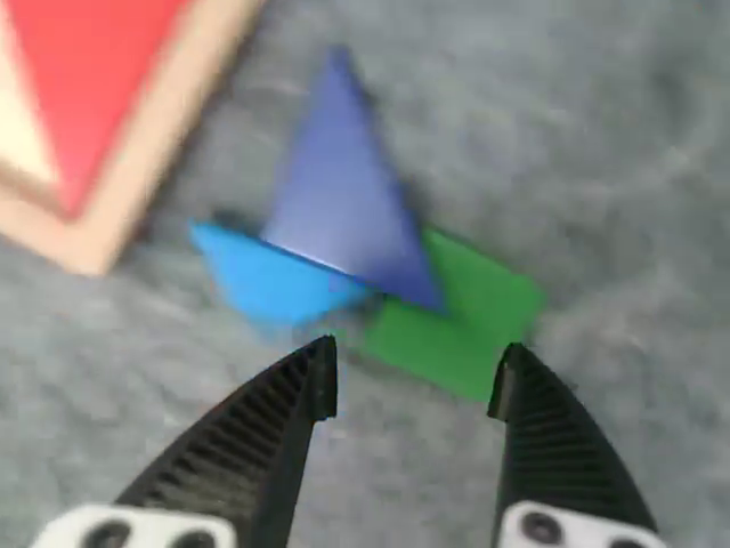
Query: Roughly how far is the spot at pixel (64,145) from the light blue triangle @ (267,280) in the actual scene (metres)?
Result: 0.054 m
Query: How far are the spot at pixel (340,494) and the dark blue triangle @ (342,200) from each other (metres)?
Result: 0.088 m
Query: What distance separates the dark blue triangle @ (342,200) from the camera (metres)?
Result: 0.122 m
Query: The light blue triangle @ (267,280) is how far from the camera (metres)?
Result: 0.126 m
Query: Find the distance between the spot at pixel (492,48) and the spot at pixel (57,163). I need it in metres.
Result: 0.103 m
